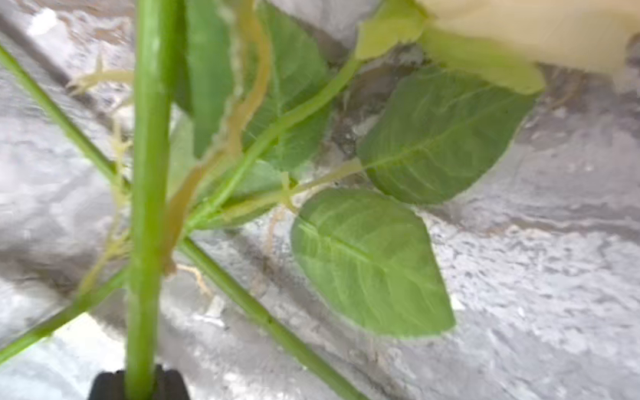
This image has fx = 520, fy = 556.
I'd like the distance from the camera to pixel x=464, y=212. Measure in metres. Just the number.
0.19
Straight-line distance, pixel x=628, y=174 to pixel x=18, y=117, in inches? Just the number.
8
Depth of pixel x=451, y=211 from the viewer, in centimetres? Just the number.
19
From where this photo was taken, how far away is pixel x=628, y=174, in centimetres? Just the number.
19
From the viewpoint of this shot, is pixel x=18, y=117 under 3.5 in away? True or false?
False
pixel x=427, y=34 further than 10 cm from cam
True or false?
True
